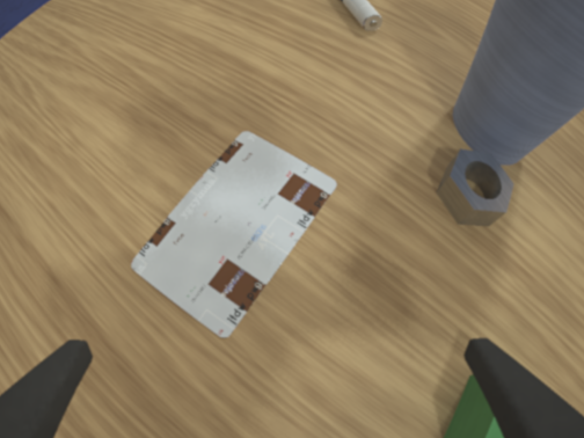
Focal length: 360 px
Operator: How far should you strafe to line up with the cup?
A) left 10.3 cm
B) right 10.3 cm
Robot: B
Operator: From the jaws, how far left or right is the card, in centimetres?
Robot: left 1.9 cm
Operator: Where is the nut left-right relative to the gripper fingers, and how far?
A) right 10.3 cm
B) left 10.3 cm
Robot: A
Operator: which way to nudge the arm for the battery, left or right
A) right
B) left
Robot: A
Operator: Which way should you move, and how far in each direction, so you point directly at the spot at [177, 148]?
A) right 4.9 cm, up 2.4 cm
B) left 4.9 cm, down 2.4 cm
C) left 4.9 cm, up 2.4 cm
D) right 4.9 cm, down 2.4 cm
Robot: C
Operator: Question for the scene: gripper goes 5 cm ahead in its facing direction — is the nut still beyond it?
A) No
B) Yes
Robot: B
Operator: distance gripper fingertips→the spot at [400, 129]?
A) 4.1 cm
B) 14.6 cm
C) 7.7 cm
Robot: B
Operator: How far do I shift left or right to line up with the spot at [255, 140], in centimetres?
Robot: left 1.1 cm
